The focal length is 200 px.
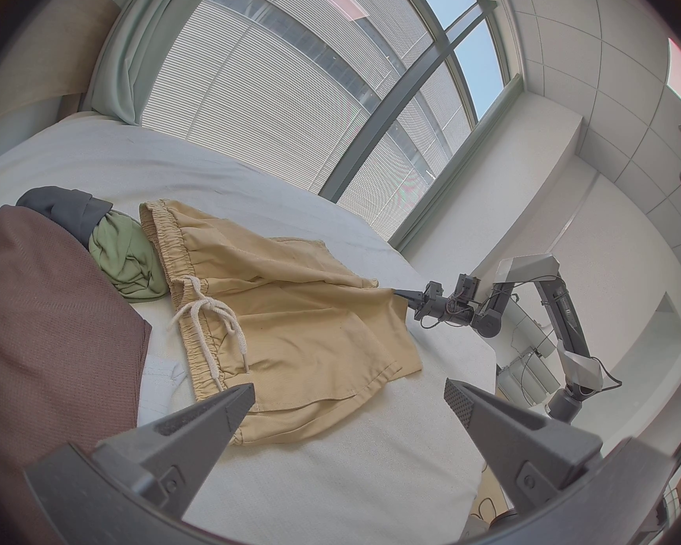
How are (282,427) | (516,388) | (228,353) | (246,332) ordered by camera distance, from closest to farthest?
1. (282,427)
2. (228,353)
3. (246,332)
4. (516,388)

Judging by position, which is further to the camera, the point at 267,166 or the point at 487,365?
the point at 267,166

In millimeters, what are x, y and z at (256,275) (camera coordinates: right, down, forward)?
(-107, 3, 247)

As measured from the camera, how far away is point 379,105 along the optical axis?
1208 mm

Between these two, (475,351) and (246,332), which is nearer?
(246,332)

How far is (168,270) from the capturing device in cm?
18.8

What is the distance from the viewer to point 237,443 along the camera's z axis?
0.13 metres

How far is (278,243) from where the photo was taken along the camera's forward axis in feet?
1.21

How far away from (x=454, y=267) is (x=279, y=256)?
197.6 cm

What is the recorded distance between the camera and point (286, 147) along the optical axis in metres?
1.15

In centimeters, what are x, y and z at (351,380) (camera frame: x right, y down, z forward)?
(1.5, 14.8, 25.7)

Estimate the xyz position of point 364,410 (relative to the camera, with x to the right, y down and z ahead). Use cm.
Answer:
(3.2, 18.6, 23.7)

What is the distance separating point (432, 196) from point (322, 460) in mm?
2205

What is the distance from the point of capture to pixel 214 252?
0.22m

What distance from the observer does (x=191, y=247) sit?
205 mm

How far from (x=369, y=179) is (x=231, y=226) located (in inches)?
58.24

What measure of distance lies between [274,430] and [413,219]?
214.7 cm

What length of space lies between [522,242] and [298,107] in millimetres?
2629

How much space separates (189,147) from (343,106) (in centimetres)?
97.8

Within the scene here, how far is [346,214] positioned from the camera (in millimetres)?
1383

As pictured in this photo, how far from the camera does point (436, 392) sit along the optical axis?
352mm

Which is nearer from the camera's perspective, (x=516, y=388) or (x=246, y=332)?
(x=246, y=332)

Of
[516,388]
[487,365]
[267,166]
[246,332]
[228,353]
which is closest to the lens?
[228,353]
